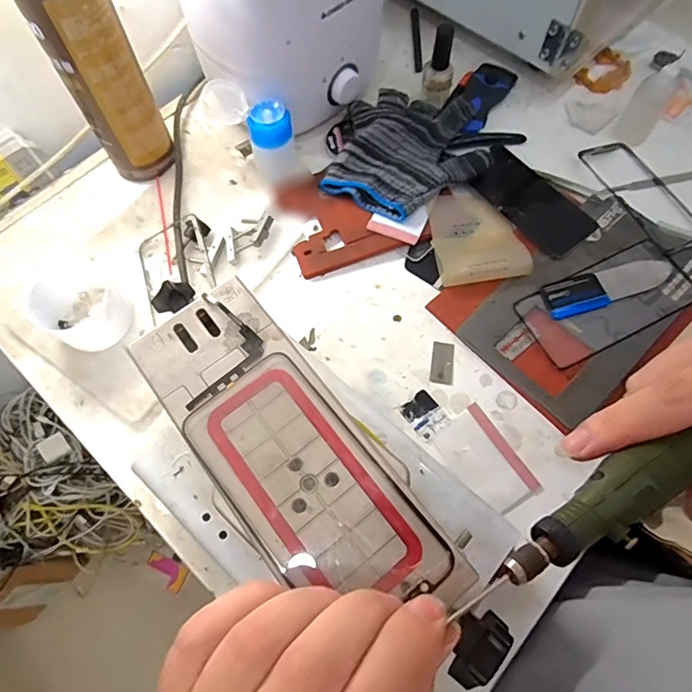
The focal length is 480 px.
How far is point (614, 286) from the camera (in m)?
0.43
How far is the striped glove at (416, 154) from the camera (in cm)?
48.8
